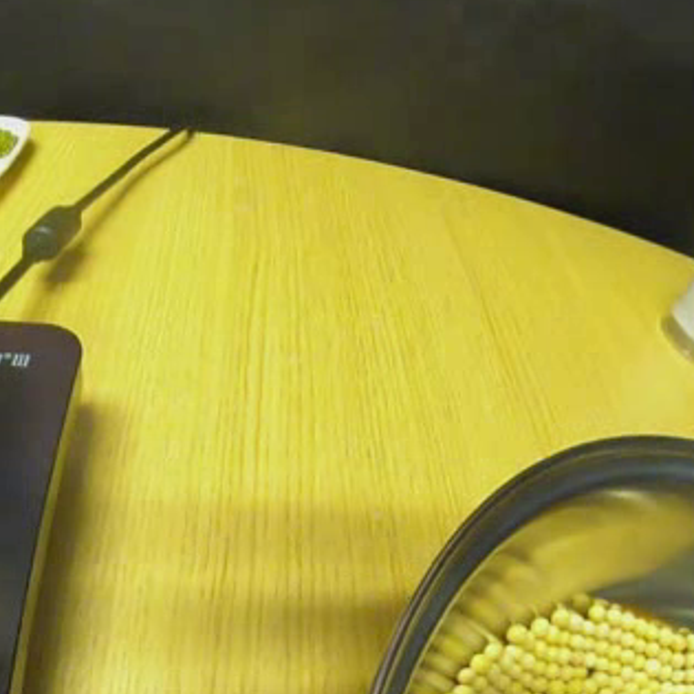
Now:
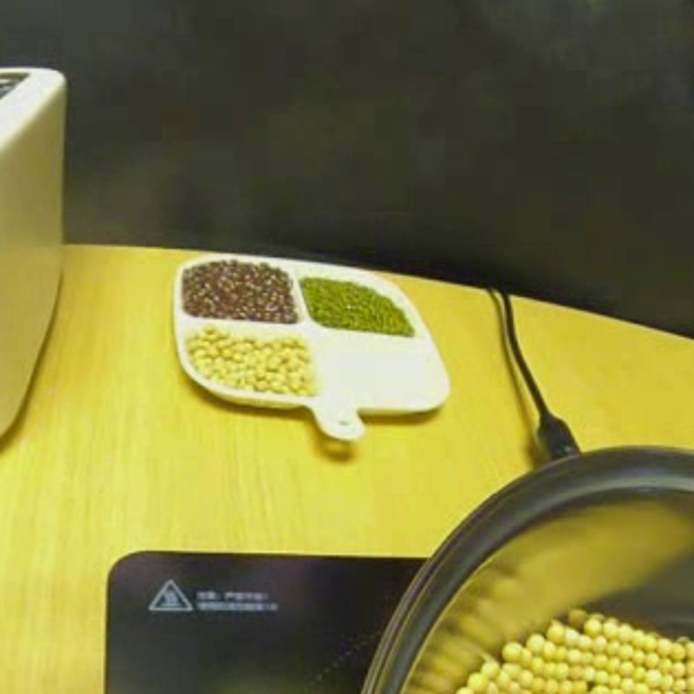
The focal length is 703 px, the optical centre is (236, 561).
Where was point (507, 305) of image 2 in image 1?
[189, 139]
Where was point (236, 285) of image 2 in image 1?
out of view
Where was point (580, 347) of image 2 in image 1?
[262, 170]
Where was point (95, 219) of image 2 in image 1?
out of view
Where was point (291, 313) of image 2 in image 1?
out of view
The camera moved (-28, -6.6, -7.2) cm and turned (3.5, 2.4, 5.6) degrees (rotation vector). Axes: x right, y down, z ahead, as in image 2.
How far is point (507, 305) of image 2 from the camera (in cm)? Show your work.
In image 1: (189, 139)
Lens distortion: too large to triangulate
Depth: about 45.6 cm
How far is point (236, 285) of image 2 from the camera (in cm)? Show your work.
In image 1: out of view, so can't triangulate
Depth: about 40.2 cm
